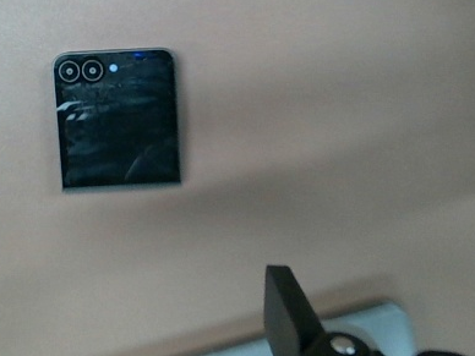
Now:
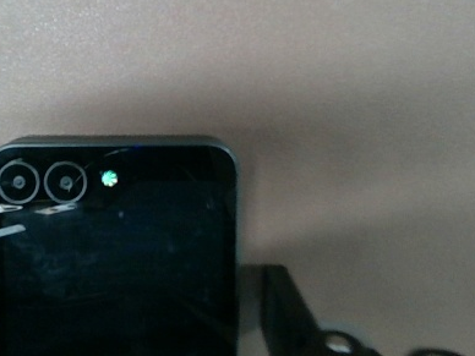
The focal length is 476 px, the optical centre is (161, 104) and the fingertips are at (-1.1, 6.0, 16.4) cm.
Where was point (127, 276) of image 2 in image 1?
[124, 115]
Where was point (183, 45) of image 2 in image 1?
[146, 2]
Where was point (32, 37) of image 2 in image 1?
[69, 0]
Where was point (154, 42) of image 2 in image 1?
[131, 1]
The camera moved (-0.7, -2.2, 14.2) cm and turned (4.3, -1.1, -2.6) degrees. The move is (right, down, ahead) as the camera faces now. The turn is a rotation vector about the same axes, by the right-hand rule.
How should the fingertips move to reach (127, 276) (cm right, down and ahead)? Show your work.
Match in image 1: (124, 115)
Lens distortion: small
Corrected for the turn = (124, 115) rotated by (-4.3, 1.1, 2.6) degrees = (132, 149)
Disparity in y = 149 − 276 = -127 px
Pixels from centre = 149 − 104 = 45 px
Depth = (focal length × move down − pixels from centre × move ahead) ÷ disparity = (476 × (-2.2) − 45 × 14.2) ÷ (-127) = (-1047.2 − 639) ÷ (-127) = -1686.2 ÷ (-127) = 13.3 cm
Right of the camera = (x − centre x) × depth ÷ focal length = (127 − 161) × 13.3 ÷ 476 = -1.0 cm
Down from the camera = (y − centre y) × depth ÷ focal length = (276 − 104) × 13.3 ÷ 476 = 4.8 cm
From the fingertips = (right, down, depth) − fingertips = (-1.0, 4.8, 13.3) − (-1.1, 6.0, 16.4) = (0.1, -1.2, -3.1) cm
Between the fingers? maybe
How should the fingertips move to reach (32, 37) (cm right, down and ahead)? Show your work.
Match in image 1: (69, 0)
Lens distortion: small
Corrected for the turn = (69, 0) rotated by (-4.3, 1.1, 2.6) degrees = (84, 33)
Disparity in x = 84 − 32 = 52 px
Pixels from centre = 84 − 161 = -77 px
Depth = (focal length × move right − pixels from centre × move ahead) ÷ disparity = (476 × (-0.7) − (-77) × 14.2) ÷ 52 = (-333.2 − (-1093.4)) ÷ 52 = 760.2 ÷ 52 = 14.6 cm
Right of the camera = (x − centre x) × depth ÷ focal length = (32 − 161) × 14.6 ÷ 476 = -4.0 cm
Down from the camera = (y − centre y) × depth ÷ focal length = (37 − 104) × 14.6 ÷ 476 = -2.1 cm
From the fingertips = (right, down, depth) − fingertips = (-4.0, -2.1, 14.6) − (-1.1, 6.0, 16.4) = (-2.9, -8.1, -1.8) cm
Between the fingers? no
